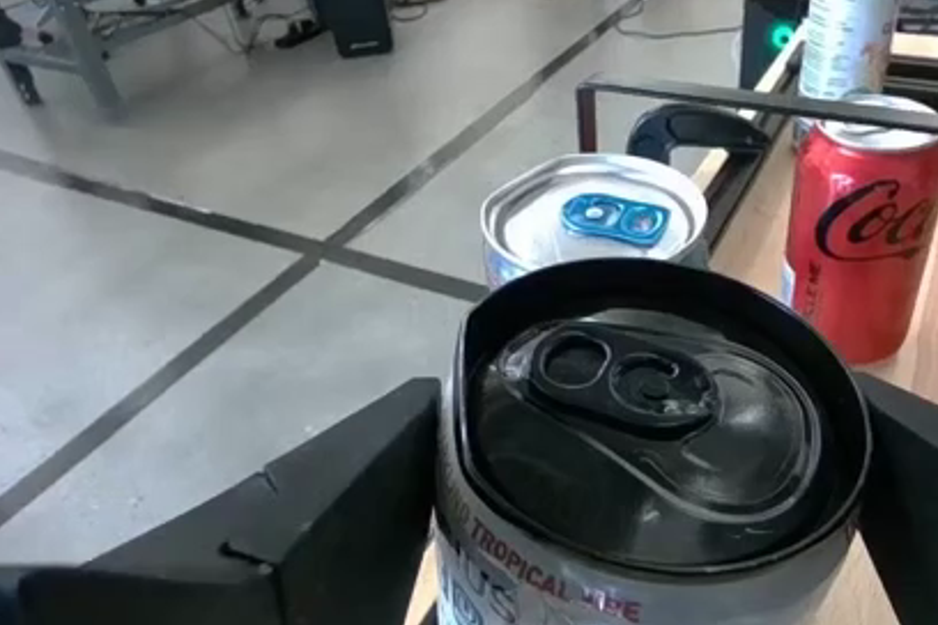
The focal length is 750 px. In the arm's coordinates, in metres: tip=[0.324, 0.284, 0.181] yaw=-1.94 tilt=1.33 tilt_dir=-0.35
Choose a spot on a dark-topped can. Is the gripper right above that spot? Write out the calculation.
Dark-topped can: pixel (654, 465)
Where the gripper would land: (644, 412)
Gap right in the image ≈ 0.000 m
Gap up in the image ≈ -0.017 m
Image right, in the arm's axes = (cos(yaw), sin(yaw)) = (cos(-1.94), sin(-1.94)) = (-0.361, -0.933)
Image up, in the arm's axes = (-sin(yaw), cos(yaw)) = (0.933, -0.361)
Move = gap right * image right + gap up * image up = 0.000 * (-0.361, -0.933) + (-0.017) * (0.933, -0.361) = (-0.016, 0.006) m
New position = tip + move = (0.324, 0.284) + (-0.016, 0.006) = (0.308, 0.290) m
Length of the move = sqrt((-0.016)^2 + 0.006^2) = 0.017 m
Lined up (within 0.02 m)? 0.017 < 0.02, so yes
